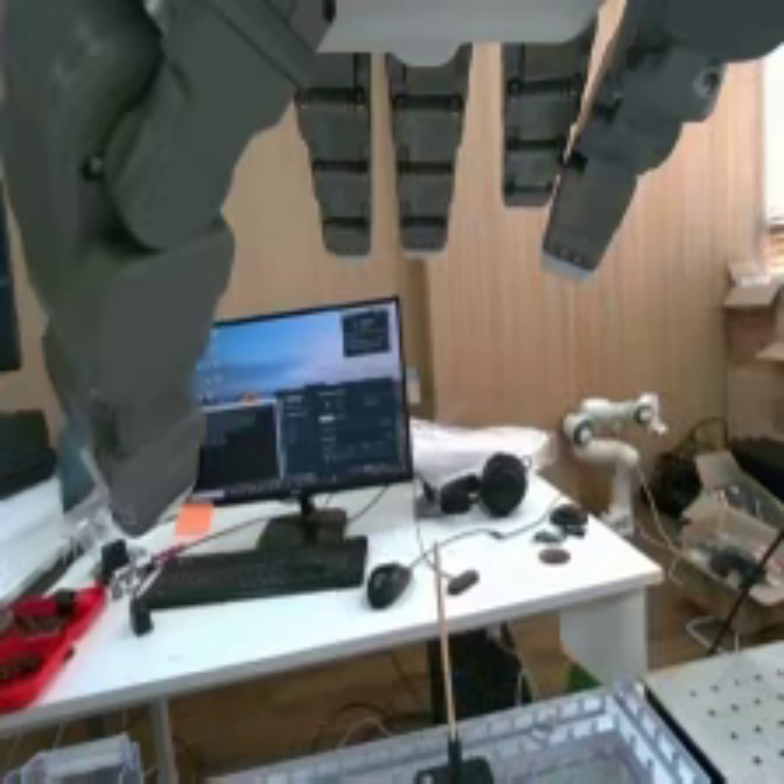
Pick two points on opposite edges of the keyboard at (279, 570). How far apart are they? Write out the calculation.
Physical size ≈ 43.2 cm
Edges: (153, 585), (365, 561)
Apparent size = sqrt((365 - 153)^2 + (585 - 561)^2) = 213 px
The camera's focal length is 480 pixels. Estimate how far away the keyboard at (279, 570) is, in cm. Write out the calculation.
Distance from the camera = focal length * physical size / apparent size = 480 * 43.2 / 213 = 97.4 cm
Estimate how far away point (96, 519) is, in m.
1.117
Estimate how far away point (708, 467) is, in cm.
236.9
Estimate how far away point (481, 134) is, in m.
2.580
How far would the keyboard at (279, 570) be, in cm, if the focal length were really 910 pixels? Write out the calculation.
Distance from the camera = focal length * physical size / apparent size = 910 * 43.2 / 213 = 184.6 cm
